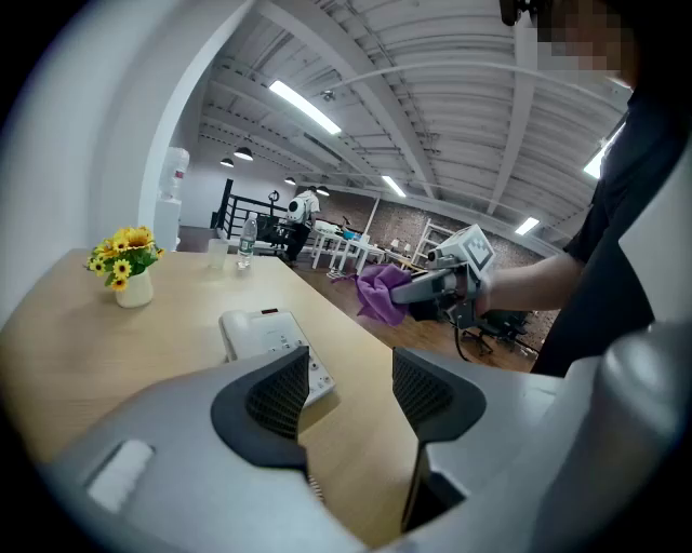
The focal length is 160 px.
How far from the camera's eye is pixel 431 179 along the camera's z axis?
333.8cm

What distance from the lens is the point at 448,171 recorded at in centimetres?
285.5

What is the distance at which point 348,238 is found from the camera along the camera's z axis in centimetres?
378.5

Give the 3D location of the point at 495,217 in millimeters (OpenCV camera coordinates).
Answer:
(3929, -1503, 3335)

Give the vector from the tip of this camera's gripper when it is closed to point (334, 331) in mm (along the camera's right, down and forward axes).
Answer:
(-48, 118, 361)

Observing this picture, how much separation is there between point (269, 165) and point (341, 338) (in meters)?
6.424

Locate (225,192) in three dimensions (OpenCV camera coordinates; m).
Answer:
(-2.788, -1.852, 2.974)

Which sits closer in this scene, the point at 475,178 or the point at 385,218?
the point at 475,178

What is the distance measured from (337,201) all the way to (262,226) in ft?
12.280

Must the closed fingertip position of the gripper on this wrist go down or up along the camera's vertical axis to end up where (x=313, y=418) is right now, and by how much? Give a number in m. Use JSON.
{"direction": "down", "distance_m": 0.190}

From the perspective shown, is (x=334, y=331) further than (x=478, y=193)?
No

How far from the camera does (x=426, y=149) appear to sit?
2484 millimetres

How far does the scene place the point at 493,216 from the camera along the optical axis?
3364mm

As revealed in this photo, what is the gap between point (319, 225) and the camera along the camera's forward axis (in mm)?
3493

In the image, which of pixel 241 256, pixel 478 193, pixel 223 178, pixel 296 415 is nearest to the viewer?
pixel 296 415

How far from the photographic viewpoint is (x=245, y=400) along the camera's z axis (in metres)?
0.041

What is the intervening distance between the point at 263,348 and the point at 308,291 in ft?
1.292

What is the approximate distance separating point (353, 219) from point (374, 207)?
84.4 cm

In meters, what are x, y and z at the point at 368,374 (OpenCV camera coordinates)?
(0.048, 0.241, 0.353)

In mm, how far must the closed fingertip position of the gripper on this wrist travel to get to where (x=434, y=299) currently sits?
188

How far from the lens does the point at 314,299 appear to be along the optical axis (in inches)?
23.69

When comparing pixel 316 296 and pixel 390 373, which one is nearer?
pixel 390 373

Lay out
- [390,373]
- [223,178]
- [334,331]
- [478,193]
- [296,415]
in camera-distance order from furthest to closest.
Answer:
[223,178] > [478,193] > [334,331] > [390,373] > [296,415]

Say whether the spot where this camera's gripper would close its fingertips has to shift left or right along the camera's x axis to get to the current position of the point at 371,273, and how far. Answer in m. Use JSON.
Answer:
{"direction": "right", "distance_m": 0.026}

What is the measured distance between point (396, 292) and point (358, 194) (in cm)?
586.9

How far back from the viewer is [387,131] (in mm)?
2360

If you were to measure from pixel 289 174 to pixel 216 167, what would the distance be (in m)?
2.494
